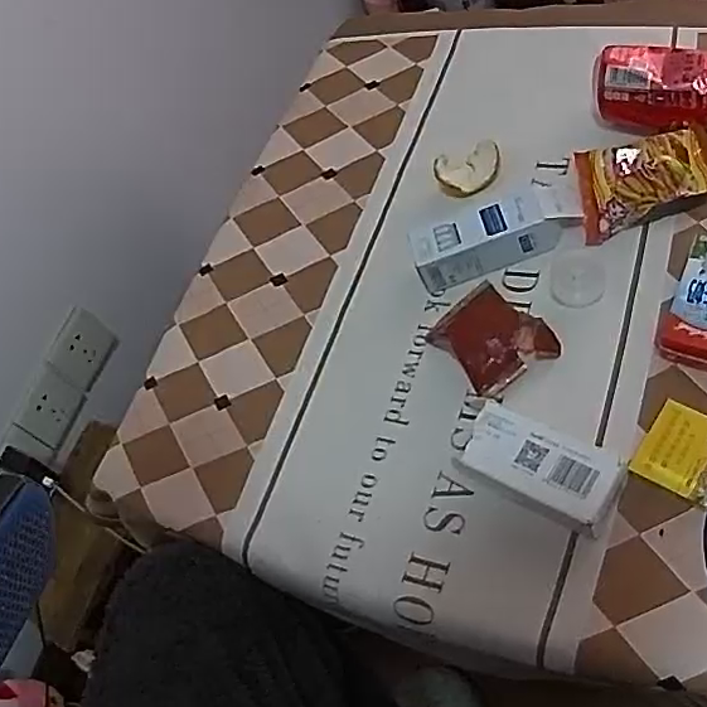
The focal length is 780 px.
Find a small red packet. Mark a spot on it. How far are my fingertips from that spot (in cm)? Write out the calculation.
Where the fingertips would meet: pixel (386, 473), depth ≈ 12.9 cm
Small red packet: pixel (487, 333), depth ≈ 56.2 cm
Forward = object depth - fingertip depth = 56.2 - 12.9 = 43.3 cm
Right of the fingertips ≈ 7.7 cm
Down from the fingertips ≈ 1.8 cm
Total distance = √(forward² + right² + down²) = √(43.3² + 7.7² + 1.8²) = 44.0 cm
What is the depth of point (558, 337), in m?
0.539
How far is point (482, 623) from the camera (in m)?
0.442
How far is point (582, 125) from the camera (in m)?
0.646
